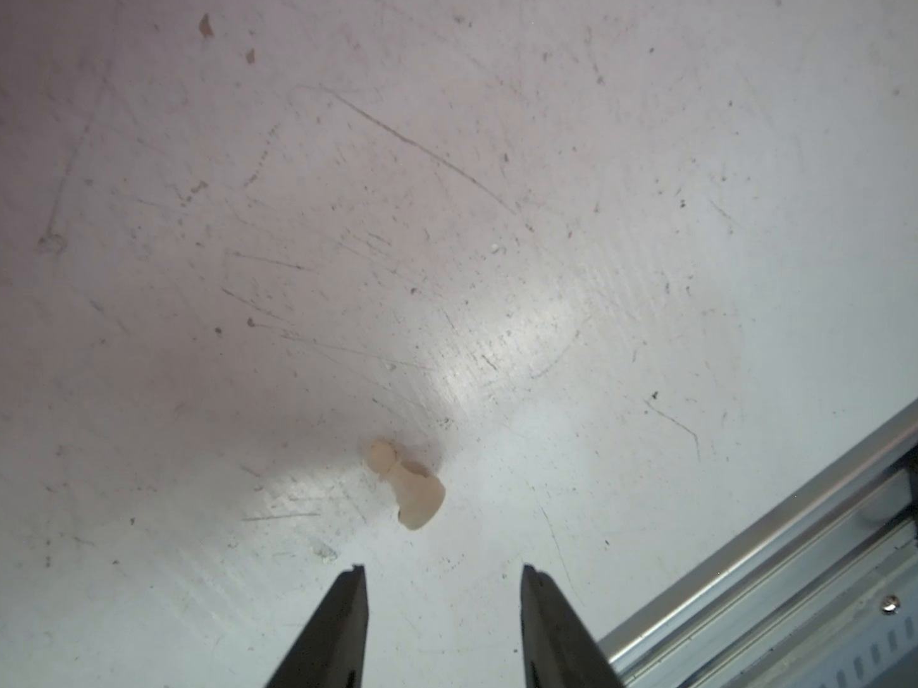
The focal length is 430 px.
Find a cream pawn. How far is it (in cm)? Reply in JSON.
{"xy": [409, 487], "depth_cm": 12.9}
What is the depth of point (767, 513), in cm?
17.2
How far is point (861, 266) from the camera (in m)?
0.151
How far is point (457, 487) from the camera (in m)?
0.134
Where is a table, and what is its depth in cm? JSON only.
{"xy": [686, 180], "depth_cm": 12.6}
